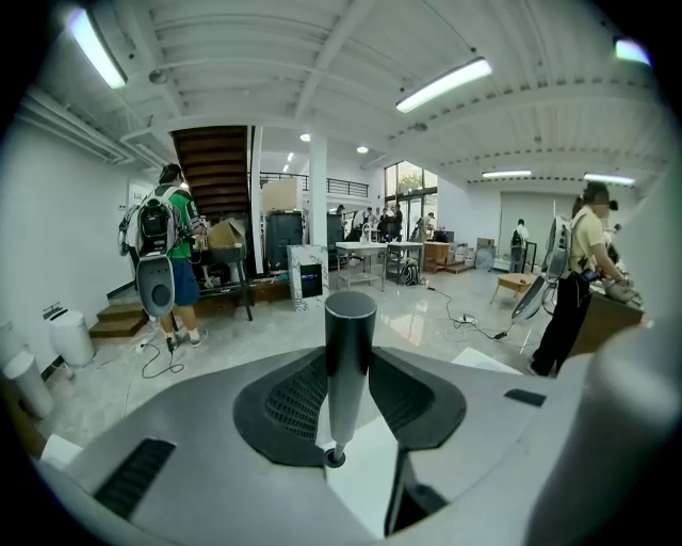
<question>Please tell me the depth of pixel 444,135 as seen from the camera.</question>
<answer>7.2 ft</answer>
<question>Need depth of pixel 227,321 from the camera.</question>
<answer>5.5 ft</answer>
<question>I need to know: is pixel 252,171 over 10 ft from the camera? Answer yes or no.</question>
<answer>No</answer>
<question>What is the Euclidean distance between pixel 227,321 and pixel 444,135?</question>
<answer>15.2 ft</answer>
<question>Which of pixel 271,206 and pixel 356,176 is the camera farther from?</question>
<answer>Pixel 356,176</answer>
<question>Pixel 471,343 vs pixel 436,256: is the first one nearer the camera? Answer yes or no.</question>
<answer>Yes</answer>
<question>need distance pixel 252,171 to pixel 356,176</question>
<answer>16.6 ft</answer>
